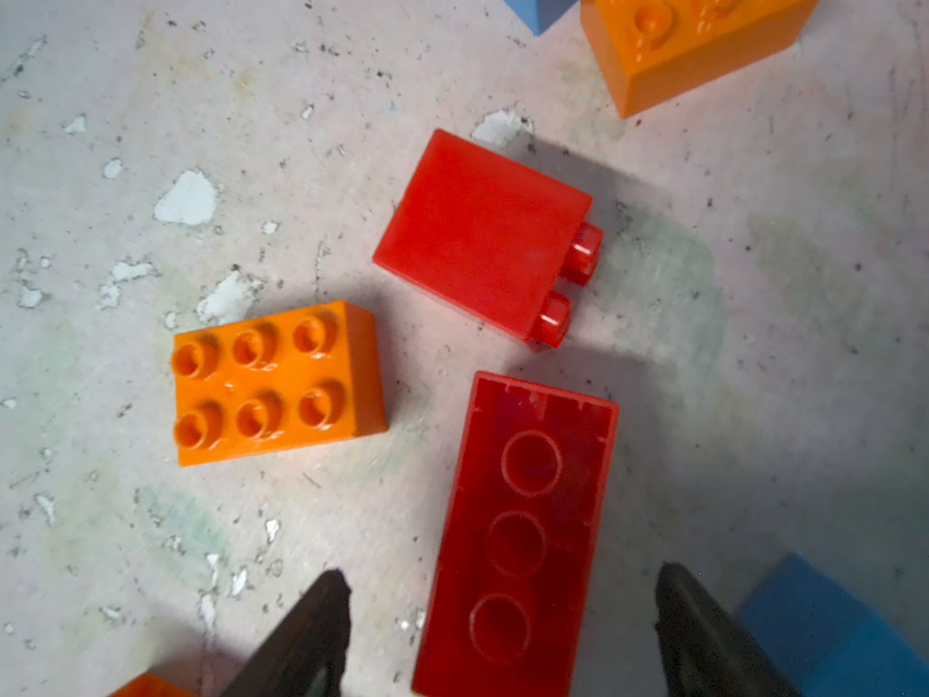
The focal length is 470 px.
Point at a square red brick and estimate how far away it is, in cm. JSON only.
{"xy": [481, 240], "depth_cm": 10.0}
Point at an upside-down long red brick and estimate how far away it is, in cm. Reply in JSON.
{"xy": [518, 522], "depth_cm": 10.3}
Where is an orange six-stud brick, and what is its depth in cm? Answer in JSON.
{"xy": [276, 380], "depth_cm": 11.7}
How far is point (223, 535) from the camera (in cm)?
13.4
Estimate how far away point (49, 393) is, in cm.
15.0
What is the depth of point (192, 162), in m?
0.153
